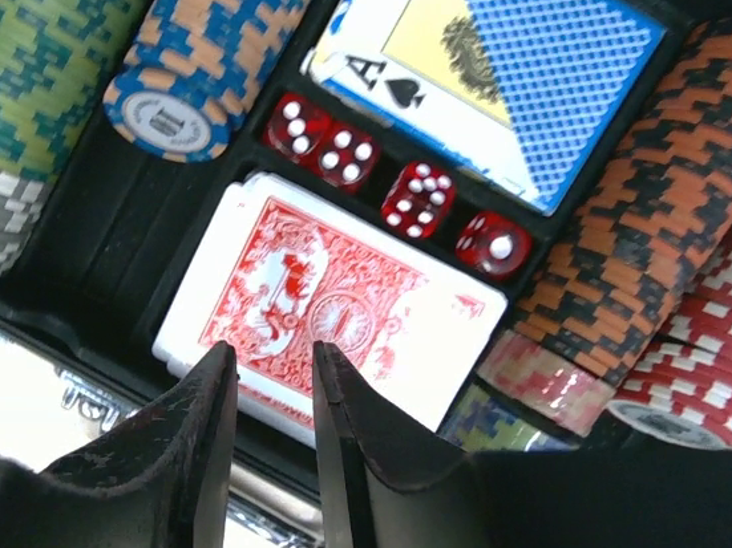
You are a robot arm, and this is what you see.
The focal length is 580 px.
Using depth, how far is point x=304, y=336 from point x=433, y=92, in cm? about 8.6 centimetres
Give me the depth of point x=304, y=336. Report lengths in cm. about 18.4 centimetres
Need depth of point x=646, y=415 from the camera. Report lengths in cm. about 20.2 centimetres
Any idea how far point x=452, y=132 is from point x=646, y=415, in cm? about 11.4 centimetres
